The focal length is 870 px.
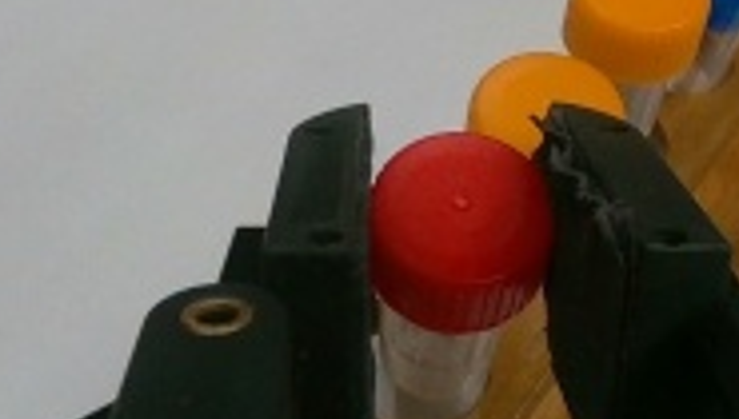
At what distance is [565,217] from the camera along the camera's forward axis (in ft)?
0.286

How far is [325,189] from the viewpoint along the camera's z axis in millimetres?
84

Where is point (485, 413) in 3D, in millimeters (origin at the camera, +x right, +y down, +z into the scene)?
(17, 30, 129)

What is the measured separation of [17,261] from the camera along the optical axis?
248mm

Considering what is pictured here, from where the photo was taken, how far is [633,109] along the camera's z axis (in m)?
0.138

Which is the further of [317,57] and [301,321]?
[317,57]

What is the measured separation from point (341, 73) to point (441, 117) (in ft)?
0.127

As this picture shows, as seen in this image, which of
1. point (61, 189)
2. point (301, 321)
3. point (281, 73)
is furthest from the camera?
point (281, 73)

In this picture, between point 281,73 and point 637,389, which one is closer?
point 637,389

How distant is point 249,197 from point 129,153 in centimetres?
4.3

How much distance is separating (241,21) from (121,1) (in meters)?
0.046

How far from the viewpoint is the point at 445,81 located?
0.292m

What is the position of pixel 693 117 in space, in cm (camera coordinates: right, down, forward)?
(6.3, -1.8, 16.7)

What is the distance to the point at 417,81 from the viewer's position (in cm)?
29.2

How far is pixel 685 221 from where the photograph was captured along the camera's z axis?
0.248 feet

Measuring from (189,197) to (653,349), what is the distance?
203 millimetres

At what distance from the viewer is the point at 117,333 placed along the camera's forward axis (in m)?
0.234

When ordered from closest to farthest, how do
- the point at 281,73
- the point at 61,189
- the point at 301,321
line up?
the point at 301,321 < the point at 61,189 < the point at 281,73

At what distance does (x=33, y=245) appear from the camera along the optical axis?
0.251m

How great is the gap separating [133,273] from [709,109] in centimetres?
15.8

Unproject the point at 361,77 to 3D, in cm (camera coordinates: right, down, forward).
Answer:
(-0.3, -4.5, 29.3)

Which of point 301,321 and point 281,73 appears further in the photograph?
point 281,73
